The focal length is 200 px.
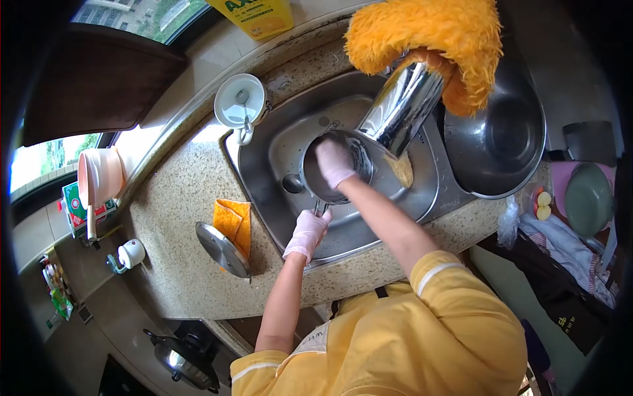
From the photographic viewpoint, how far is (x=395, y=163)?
20.37 inches

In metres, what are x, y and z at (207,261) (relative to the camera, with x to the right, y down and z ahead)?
(-0.333, 0.168, 0.511)

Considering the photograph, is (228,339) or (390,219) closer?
(390,219)

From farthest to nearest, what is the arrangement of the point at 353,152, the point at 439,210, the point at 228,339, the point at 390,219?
the point at 228,339 > the point at 353,152 > the point at 439,210 > the point at 390,219

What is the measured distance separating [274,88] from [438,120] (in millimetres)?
447

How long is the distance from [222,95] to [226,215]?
0.267 m

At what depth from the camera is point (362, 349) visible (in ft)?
0.630

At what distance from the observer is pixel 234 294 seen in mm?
535

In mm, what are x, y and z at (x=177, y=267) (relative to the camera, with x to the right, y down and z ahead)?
(-500, 221, 550)

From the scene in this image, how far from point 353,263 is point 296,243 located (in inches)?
5.69

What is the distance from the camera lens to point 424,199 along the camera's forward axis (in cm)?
44.0

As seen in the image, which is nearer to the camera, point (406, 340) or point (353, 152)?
point (406, 340)

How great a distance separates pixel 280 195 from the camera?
0.612 metres

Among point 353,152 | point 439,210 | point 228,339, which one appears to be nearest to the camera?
point 439,210

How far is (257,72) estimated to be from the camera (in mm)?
318

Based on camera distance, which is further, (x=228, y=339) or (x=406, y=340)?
(x=228, y=339)

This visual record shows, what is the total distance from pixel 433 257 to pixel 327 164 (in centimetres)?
30.0

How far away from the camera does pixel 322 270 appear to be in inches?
18.31

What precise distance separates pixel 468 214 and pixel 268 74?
0.540 m

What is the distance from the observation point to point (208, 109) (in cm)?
35.5

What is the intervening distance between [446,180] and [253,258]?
49.7cm

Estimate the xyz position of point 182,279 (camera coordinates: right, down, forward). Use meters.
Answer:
(-0.499, 0.272, 0.565)

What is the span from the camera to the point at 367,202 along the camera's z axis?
14.73 inches
